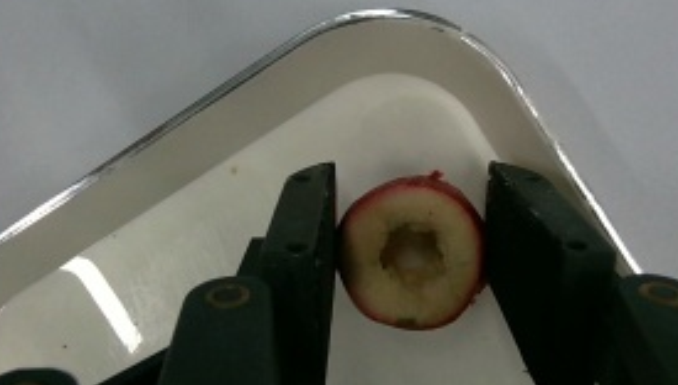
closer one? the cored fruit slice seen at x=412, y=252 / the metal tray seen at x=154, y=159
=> The cored fruit slice is in front.
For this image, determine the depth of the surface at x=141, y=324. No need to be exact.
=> I'd estimate 13 cm.
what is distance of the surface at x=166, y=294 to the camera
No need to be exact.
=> Close to 13 cm.
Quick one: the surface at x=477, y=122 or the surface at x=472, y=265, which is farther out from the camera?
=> That's the surface at x=477, y=122.
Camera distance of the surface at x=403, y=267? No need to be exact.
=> I'd estimate 9 cm.
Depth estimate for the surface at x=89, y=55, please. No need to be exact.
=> Looks like 13 cm.
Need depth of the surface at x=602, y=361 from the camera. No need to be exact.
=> Close to 7 cm.
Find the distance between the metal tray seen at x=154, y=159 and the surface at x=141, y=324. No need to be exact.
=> Roughly 4 cm.
